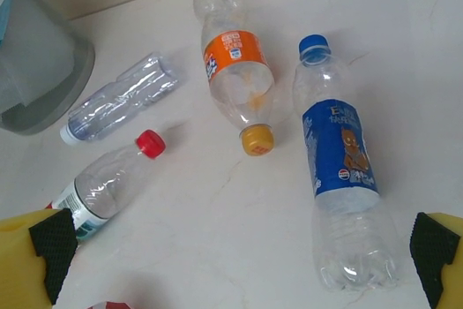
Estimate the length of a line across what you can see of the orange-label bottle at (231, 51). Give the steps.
Actual size ≈ 6.3 cm
Edges: (204, 60), (259, 44)
Size in the image = √((259 − 204)² + (60 − 44)²) = 57 px
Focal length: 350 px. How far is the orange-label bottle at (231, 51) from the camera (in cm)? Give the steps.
Depth = focal length × actual size ÷ size in the image = 350 × 6.3 ÷ 57 = 38.7 cm
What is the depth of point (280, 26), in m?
0.45
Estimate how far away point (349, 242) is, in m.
0.23
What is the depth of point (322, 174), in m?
0.26
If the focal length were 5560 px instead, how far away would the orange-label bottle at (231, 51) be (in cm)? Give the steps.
Depth = focal length × actual size ÷ size in the image = 5560 × 6.3 ÷ 57 = 614.5 cm
